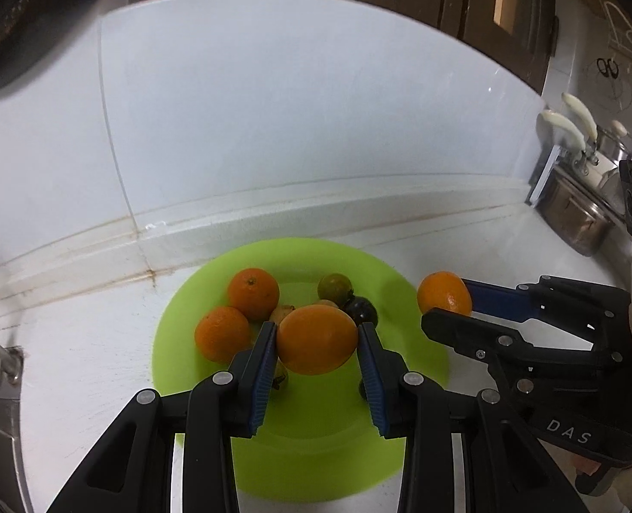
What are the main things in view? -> Grippers, fruit, a plate, pots, a counter and a tiled wall
Let me know the depth of the spot at (222, 124). -> 18.4 centimeters.
Estimate depth: the white tiled wall at (277, 121). -> 20.1 centimeters.
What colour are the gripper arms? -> Black
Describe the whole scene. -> Two black grippers reach over a white kitchen counter, each with an orange fruit at its jaws. Below them is a green plate with more orange fruit and some small green and dark round fruit. A white tiled wall runs behind the counter, with metal pots off to the right.
